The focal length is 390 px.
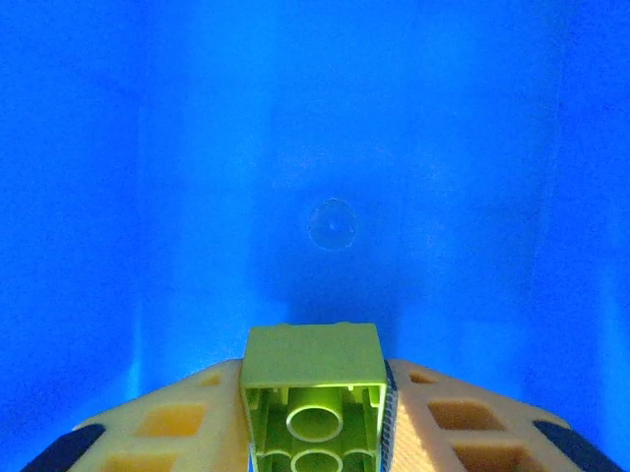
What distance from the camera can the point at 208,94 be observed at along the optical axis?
12.1 cm

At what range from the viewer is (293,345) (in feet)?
0.284

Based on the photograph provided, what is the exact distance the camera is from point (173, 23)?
0.393 feet

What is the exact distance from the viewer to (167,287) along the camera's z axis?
0.128m

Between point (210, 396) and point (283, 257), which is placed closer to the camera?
point (210, 396)

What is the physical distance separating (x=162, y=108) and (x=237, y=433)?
9.9 cm

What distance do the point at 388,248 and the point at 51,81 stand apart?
0.319ft

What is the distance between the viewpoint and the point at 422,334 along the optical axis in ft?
0.398

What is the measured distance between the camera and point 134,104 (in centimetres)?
11.7

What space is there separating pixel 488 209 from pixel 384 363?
6.1 cm

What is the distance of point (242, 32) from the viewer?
4.64 inches

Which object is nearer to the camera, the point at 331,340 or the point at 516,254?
the point at 331,340

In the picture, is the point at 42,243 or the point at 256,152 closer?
the point at 42,243

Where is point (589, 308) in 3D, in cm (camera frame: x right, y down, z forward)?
(7.0, 1.8, 9.6)

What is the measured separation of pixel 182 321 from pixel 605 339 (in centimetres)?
11.9

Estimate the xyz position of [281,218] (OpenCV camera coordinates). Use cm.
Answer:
(-0.9, -0.6, 12.2)

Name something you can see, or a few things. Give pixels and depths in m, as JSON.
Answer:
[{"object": "lime brick", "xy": [315, 414], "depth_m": 0.088}]

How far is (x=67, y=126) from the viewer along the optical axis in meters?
0.092
